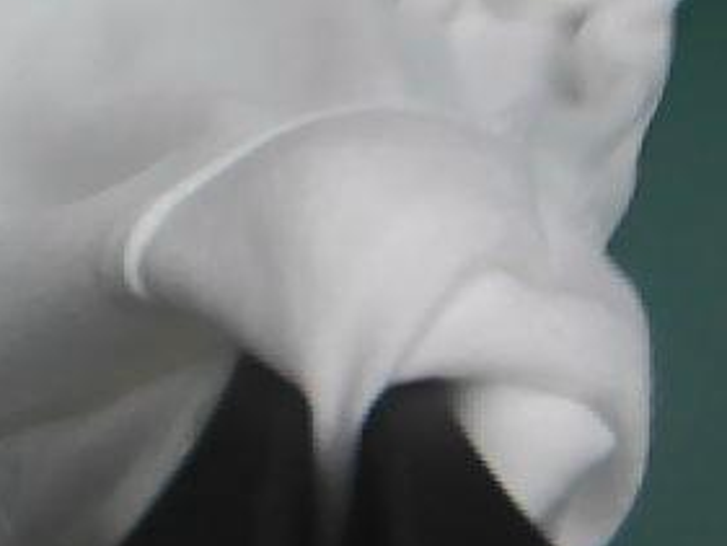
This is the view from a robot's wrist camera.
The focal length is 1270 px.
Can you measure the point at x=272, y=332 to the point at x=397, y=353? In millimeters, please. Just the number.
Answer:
12
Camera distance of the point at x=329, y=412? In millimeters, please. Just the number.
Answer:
108
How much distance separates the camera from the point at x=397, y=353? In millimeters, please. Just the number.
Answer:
112
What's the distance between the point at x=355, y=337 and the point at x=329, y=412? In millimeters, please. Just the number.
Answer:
8
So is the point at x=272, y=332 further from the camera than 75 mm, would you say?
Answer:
Yes.
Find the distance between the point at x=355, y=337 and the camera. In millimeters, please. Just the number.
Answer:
113
